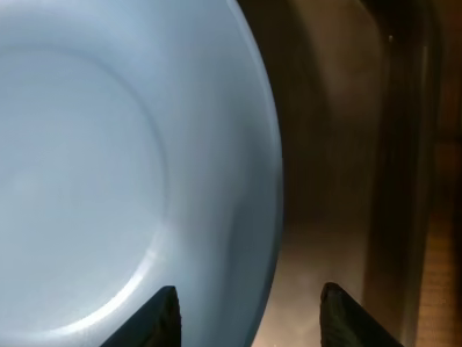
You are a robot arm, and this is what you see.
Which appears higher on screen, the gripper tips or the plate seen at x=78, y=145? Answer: The plate seen at x=78, y=145 is higher in the image.
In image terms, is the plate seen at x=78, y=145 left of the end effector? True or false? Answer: True.
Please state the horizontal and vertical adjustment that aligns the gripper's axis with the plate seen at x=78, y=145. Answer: Move the gripper 65 mm left and 21 mm up.
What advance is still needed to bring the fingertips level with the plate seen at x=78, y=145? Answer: The plate seen at x=78, y=145 is 70 mm ahead.
